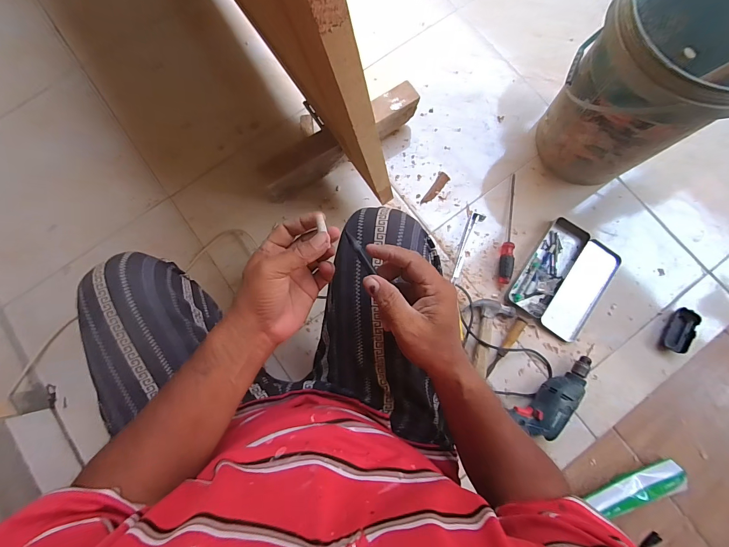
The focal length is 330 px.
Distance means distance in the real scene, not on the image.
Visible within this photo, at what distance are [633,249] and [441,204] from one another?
49.7cm

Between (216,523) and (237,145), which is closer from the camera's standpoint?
(216,523)

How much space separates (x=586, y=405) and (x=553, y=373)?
9.9 cm

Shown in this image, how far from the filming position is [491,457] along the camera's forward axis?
375 mm

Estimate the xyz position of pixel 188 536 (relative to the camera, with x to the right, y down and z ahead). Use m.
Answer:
(-0.117, 0.175, 0.222)

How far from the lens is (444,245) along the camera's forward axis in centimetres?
86.1

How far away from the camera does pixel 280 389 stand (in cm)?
46.5

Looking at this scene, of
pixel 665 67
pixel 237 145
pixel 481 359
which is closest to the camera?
pixel 665 67

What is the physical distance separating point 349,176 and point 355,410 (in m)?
0.644

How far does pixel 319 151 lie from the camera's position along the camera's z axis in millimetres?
792

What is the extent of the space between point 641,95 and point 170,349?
34.42 inches

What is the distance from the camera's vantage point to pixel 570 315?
2.701 feet

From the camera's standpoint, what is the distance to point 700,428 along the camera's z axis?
816mm

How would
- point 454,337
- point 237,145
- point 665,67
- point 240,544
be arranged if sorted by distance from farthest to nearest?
point 237,145 → point 665,67 → point 454,337 → point 240,544

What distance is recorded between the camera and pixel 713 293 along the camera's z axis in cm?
83.7

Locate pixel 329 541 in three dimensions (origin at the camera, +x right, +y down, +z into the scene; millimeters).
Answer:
(-26, 196, 244)

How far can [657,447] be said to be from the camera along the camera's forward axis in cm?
88.0

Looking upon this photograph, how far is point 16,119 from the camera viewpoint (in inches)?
36.48

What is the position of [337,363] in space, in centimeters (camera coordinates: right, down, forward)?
(-3.7, 12.6, 46.6)

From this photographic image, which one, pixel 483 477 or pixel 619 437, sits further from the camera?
pixel 619 437

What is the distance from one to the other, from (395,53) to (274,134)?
0.430 metres

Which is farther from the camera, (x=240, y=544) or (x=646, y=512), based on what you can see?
(x=646, y=512)

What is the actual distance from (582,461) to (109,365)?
974mm
